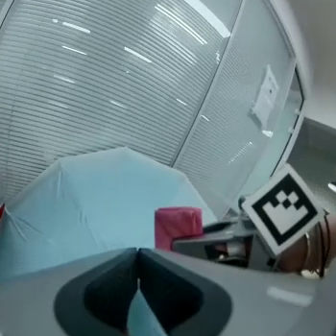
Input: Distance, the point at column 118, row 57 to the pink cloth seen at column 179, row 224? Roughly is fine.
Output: 72cm
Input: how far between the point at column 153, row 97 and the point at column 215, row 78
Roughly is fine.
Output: 46cm
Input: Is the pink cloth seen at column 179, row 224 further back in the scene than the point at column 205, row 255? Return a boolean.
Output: True
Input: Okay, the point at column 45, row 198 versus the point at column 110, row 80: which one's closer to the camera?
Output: The point at column 45, row 198
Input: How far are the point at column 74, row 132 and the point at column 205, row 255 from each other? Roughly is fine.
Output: 70cm
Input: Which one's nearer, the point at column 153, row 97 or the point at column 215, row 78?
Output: The point at column 153, row 97
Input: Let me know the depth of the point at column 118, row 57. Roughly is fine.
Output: 55cm
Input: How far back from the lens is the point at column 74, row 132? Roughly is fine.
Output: 58cm
